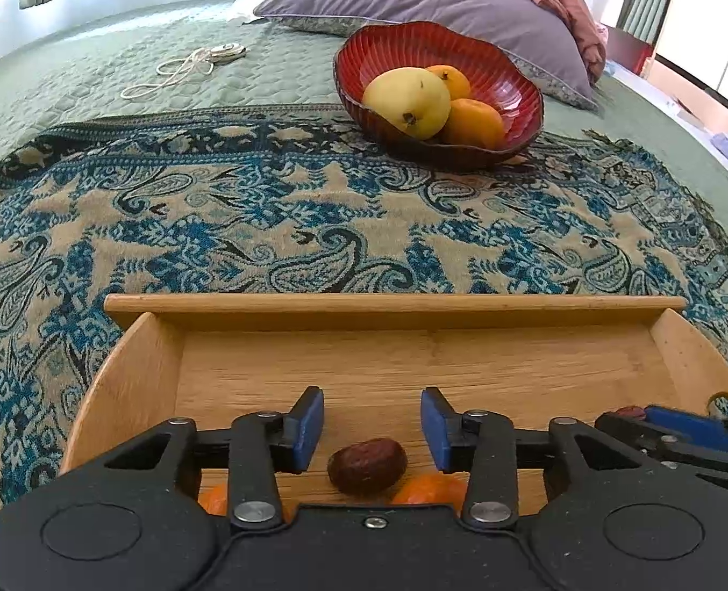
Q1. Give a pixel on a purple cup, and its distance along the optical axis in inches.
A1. no purple cup visible

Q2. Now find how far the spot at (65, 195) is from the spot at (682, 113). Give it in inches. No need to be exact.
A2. 55

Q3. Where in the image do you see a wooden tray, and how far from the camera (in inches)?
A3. (392, 303), 8 inches

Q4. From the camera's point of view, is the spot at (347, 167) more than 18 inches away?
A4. no

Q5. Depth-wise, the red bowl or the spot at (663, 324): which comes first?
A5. spot at (663, 324)

